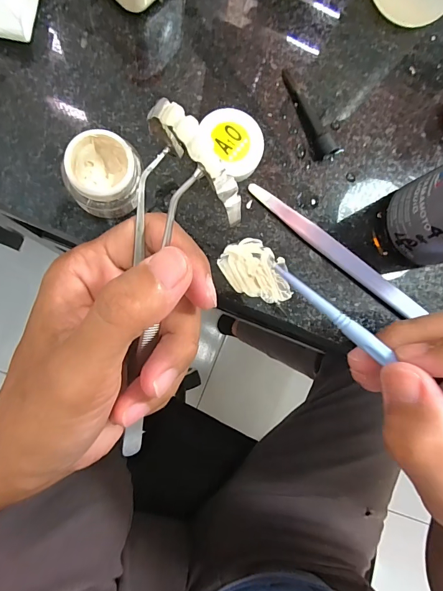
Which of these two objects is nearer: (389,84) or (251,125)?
(251,125)

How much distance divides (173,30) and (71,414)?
0.590 ft

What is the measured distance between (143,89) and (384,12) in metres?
0.133

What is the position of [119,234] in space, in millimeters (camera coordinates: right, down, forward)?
(-42, -26, 150)

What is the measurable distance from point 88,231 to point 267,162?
3.65 inches

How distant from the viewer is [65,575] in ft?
0.570

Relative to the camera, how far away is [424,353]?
4.91 inches

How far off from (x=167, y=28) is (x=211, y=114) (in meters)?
0.052

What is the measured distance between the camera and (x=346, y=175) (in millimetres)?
185

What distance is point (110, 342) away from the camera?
11.5 cm

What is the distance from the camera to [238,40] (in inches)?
7.08

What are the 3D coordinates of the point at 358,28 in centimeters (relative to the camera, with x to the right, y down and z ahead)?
(7.2, -14.0, 19.0)

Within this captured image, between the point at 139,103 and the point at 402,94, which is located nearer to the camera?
the point at 139,103

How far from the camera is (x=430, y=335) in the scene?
131mm

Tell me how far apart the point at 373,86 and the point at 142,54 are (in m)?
0.119

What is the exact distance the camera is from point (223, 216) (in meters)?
0.175

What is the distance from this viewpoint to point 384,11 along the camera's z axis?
0.616 ft

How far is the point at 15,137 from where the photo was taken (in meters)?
0.163

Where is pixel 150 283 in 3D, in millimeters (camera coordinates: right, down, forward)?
(-23, -4, 119)
